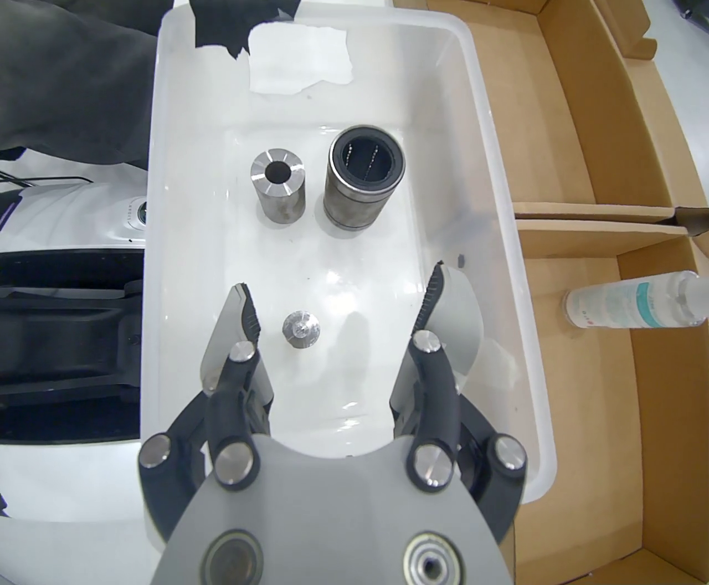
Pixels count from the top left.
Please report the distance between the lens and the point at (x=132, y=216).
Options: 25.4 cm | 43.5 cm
43.5 cm
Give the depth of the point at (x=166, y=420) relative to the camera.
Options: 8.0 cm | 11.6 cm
11.6 cm
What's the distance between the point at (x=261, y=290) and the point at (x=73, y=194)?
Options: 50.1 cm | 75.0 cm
50.1 cm
